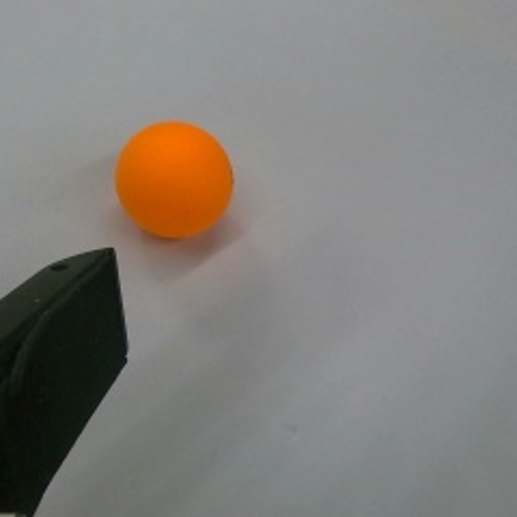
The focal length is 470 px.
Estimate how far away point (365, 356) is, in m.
0.172
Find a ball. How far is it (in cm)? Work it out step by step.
Pixel: (173, 179)
Opposite edges: (115, 179), (233, 179)
Span in the image = 233 - 115 = 118 px
True span ≈ 3.9 cm
Depth = focal length · true span / span in the image = 470 · 3.9 / 118 = 15.5 cm
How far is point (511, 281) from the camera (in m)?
0.206
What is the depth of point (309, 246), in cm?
19.0
